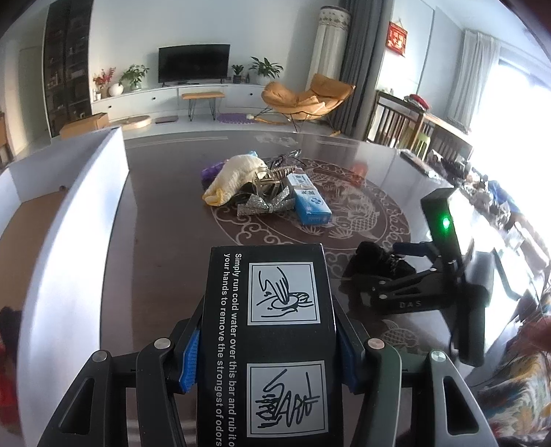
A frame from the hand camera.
What's the straight distance from point (99,228) over to point (230,152)? Give it in inches. A rough figure will do. Digits only. 14
Locate a dark table with one point. (162,244)
Point (298,220) is less than 21 inches from camera, true? Yes.
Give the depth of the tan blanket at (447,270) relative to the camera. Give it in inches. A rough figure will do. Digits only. Not visible.
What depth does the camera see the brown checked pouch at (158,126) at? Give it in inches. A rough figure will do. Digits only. Not in this picture.
